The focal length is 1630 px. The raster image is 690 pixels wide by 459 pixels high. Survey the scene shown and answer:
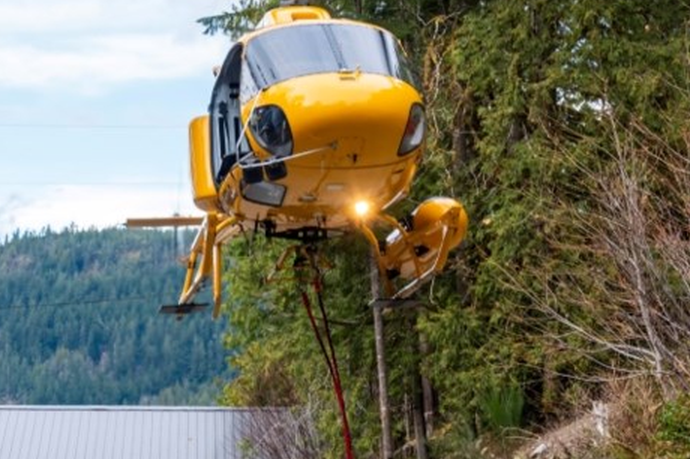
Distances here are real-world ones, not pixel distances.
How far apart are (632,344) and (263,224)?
1340cm

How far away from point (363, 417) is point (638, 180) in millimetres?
12299

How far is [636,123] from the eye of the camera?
27.5 m

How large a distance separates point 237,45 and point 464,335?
1906 cm

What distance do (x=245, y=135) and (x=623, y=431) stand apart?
12899 millimetres

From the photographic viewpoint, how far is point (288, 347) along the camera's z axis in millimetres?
36000

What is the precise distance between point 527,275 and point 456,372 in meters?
3.25

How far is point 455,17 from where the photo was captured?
33.7m

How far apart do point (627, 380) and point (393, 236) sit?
10806mm

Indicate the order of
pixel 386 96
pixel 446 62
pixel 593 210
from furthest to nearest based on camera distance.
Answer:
pixel 446 62 > pixel 593 210 > pixel 386 96

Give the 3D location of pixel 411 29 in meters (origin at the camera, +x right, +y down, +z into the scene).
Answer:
(1.38, -4.14, 33.80)

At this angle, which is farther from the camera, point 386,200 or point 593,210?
point 593,210

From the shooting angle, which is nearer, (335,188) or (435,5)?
(335,188)

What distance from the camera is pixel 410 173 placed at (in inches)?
543

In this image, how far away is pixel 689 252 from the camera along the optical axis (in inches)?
894

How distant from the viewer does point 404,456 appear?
36436mm

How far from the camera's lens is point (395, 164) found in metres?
13.4

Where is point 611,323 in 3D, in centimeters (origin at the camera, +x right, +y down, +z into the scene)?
(425, 150, 2612)

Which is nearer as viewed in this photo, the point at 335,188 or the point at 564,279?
the point at 335,188

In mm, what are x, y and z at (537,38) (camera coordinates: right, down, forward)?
(3707, -3678, 31473)

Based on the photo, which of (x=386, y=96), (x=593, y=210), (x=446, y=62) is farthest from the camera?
(x=446, y=62)

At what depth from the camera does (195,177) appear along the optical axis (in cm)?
1521

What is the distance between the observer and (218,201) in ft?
47.9
